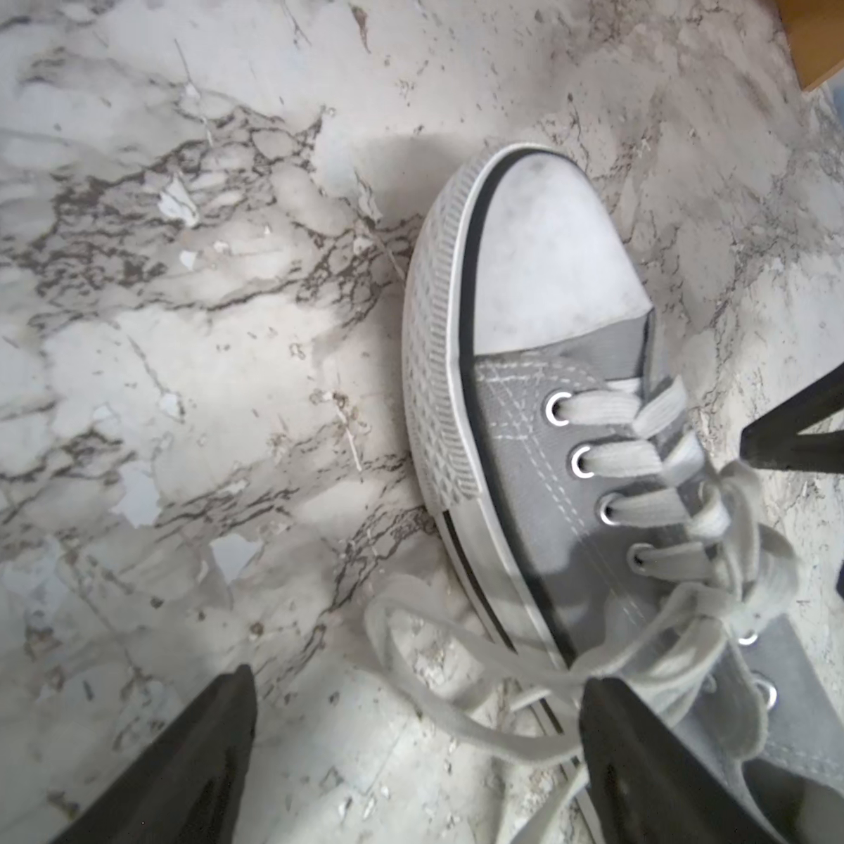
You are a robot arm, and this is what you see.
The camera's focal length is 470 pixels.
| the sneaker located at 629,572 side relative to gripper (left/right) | right |
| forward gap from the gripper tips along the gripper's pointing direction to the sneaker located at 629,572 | 3.7cm |
